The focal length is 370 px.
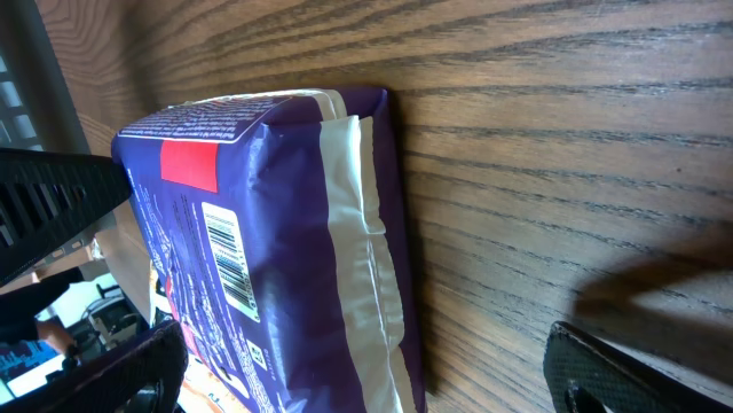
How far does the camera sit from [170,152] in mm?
113

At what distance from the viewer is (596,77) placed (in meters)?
0.076

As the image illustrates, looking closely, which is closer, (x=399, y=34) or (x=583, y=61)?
(x=583, y=61)

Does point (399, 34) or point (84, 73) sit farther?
point (84, 73)

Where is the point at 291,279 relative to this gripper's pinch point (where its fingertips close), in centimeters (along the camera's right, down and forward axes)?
(-1.8, -1.6, -0.1)

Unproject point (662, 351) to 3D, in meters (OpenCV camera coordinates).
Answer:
(0.070, 0.034, 0.086)

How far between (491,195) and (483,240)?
0.015 meters

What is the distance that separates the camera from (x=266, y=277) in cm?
9.3

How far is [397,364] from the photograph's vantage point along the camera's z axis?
0.125 meters

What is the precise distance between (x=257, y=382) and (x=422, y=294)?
0.208 feet

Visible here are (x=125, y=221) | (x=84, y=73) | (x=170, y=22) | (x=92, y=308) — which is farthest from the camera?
(x=92, y=308)

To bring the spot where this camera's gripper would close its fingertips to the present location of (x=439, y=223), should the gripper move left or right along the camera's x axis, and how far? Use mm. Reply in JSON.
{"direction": "right", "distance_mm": 24}

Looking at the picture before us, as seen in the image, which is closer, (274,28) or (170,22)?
(274,28)

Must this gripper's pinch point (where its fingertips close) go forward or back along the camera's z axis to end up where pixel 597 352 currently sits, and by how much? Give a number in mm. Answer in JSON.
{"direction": "back", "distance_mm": 20}

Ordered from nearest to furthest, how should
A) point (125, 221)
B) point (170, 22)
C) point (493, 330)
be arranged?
point (493, 330) → point (170, 22) → point (125, 221)

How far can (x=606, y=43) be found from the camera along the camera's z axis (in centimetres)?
7.3

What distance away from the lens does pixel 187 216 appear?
114 mm

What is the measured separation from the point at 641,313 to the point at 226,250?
0.105m

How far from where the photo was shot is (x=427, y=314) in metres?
0.138

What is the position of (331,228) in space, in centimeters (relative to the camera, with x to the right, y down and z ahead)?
(-0.8, 0.6, 9.7)

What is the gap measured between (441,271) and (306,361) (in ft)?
0.171

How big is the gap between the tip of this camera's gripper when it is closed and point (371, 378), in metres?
0.031

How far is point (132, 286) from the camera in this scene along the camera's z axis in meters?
0.661

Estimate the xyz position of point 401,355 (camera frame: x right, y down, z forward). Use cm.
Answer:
(1.3, 5.1, 12.5)

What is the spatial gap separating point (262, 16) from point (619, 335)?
0.506ft

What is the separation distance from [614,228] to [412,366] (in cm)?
8.2

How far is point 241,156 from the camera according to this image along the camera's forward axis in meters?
0.086
